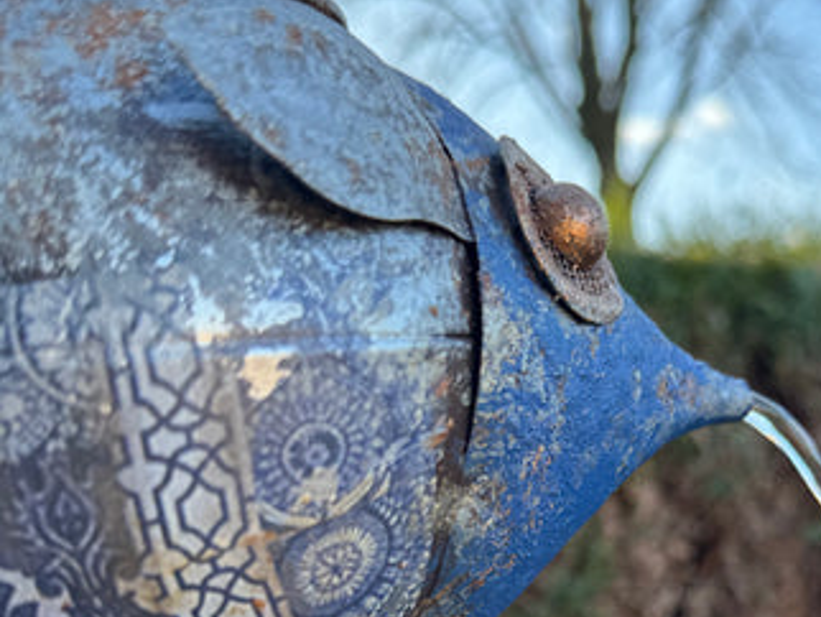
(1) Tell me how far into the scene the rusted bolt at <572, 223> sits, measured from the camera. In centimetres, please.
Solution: 37 centimetres
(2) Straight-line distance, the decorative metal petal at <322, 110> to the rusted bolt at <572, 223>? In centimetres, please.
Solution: 7 centimetres
